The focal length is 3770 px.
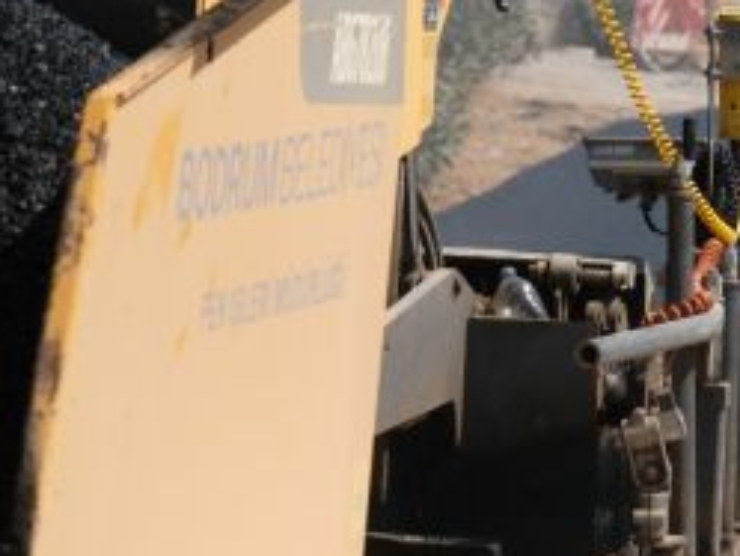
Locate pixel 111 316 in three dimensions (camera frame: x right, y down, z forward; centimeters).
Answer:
(-28, 4, 410)

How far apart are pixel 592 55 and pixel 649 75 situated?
3.11 metres

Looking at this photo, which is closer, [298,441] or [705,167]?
[298,441]

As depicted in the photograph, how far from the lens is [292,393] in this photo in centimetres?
471

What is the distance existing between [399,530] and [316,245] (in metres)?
1.82

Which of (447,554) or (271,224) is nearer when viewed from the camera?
(271,224)

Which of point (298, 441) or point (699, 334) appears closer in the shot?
point (298, 441)

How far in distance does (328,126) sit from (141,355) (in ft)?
2.34

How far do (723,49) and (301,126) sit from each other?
9.47 ft

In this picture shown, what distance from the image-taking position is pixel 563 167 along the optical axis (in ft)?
71.5

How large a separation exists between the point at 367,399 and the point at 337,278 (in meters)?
0.28

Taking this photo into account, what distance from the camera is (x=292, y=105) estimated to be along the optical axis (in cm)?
464

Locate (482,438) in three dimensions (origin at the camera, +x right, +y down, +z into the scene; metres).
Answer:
(0.19, 0.28, 6.48)

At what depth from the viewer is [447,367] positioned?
20.7 ft

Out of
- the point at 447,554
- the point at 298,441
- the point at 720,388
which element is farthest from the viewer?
the point at 720,388

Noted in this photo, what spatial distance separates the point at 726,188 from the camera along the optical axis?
763 centimetres

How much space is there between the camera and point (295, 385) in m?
4.72

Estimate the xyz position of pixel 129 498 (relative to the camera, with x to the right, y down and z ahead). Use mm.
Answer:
(-266, 243, 4191)

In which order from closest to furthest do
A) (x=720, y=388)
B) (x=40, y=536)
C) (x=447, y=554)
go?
1. (x=40, y=536)
2. (x=447, y=554)
3. (x=720, y=388)

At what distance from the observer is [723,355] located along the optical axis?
7.46m

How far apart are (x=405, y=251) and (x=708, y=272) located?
132cm

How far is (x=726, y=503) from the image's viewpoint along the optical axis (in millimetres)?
7521

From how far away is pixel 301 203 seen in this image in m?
4.69
